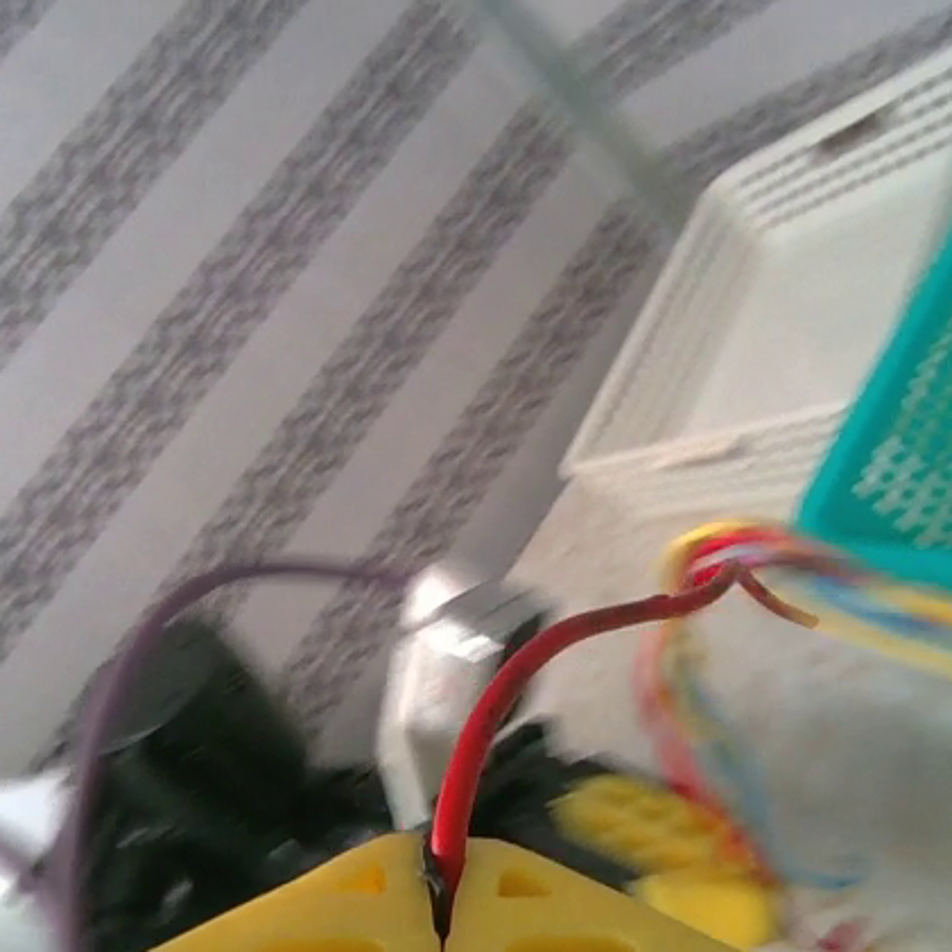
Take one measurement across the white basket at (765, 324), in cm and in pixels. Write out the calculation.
Actual size ≈ 36.1 cm
Edges: (657, 513), (903, 73)
Size in the image = sqrt((903 - 657)^2 + (513 - 73)^2) = 504 px
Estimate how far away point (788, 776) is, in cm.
45.6
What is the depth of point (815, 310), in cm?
68.9
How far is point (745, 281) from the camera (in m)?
0.79
